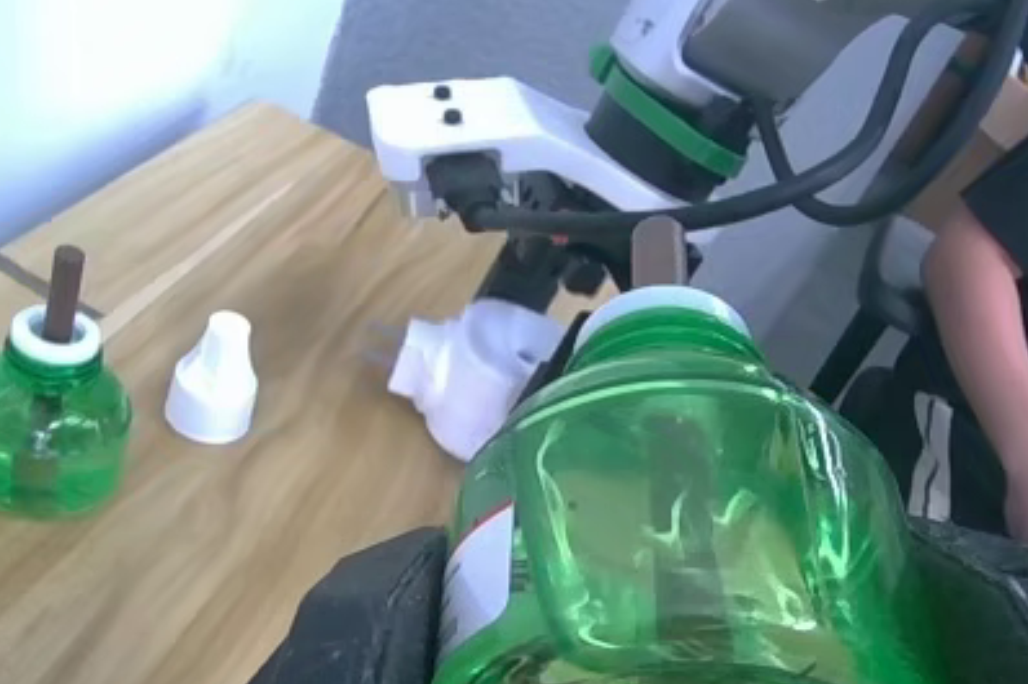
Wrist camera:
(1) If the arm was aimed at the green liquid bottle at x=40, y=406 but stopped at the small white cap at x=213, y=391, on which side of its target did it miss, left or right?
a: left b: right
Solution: b: right
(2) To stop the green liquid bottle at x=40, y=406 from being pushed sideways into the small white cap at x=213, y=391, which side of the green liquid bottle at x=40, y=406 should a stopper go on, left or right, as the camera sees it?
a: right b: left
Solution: a: right
